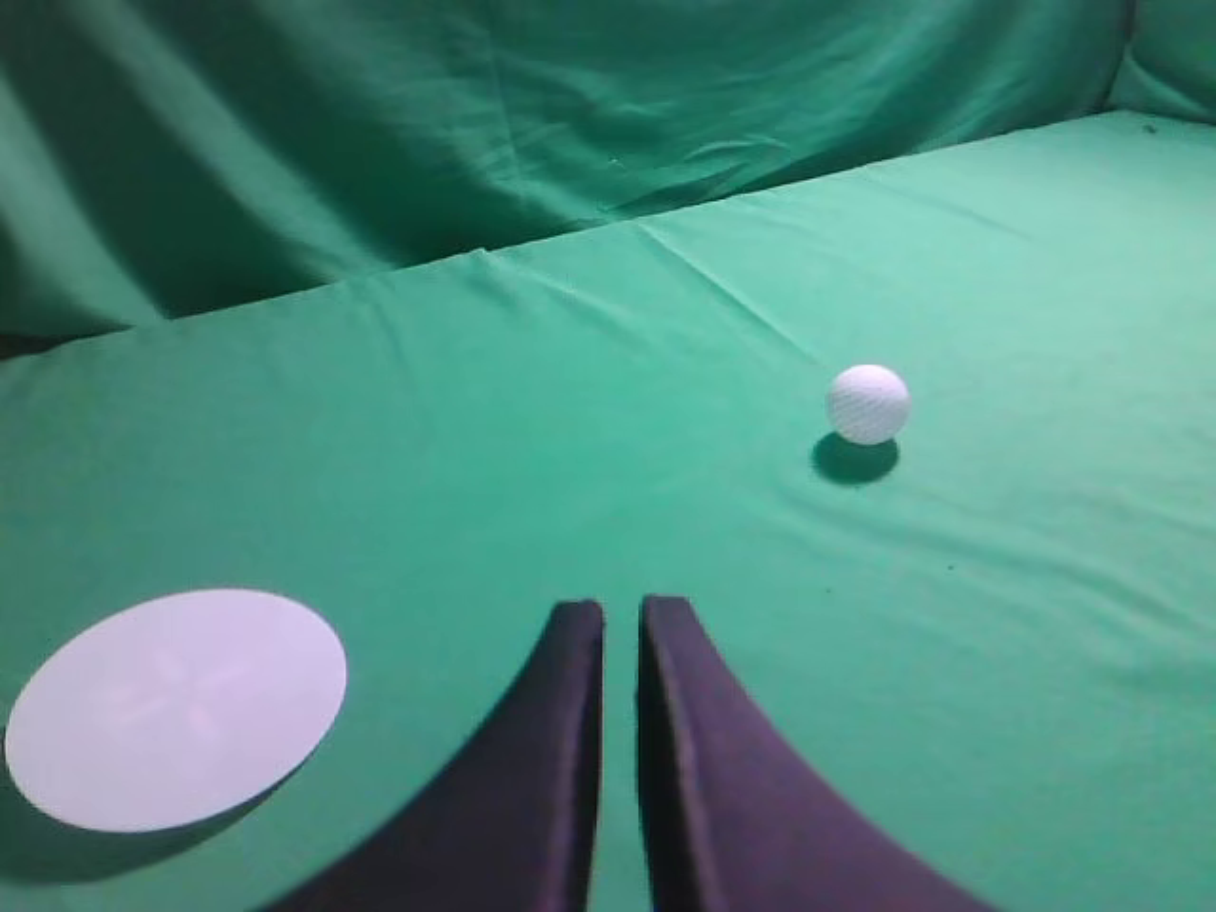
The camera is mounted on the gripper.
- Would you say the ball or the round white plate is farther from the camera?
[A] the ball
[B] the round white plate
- A
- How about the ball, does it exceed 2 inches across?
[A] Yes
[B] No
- B
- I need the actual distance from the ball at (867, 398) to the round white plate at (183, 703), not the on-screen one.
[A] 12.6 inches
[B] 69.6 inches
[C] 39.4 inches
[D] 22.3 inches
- A
